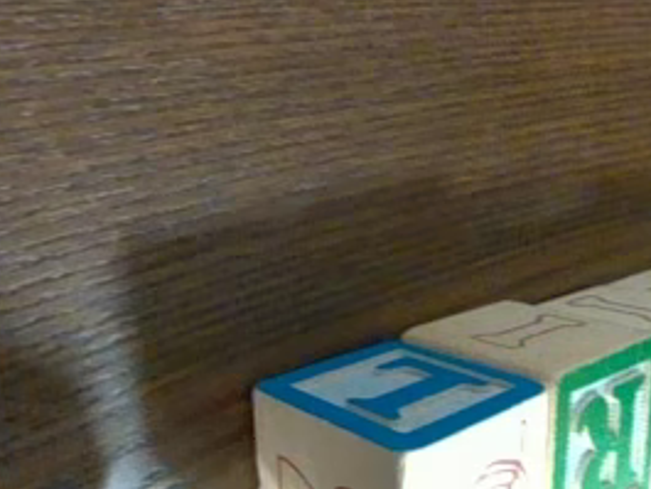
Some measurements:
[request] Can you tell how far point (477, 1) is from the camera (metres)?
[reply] 0.136 meters
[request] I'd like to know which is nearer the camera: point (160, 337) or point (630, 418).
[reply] point (160, 337)
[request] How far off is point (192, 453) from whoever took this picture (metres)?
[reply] 0.109 meters
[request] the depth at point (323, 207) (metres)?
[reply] 0.119 meters
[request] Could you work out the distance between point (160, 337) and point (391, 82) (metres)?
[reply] 0.053 meters
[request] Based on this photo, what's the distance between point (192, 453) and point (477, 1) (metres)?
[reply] 0.086 meters
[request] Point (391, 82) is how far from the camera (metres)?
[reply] 0.125 meters
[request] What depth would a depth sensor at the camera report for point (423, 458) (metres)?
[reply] 0.093 meters
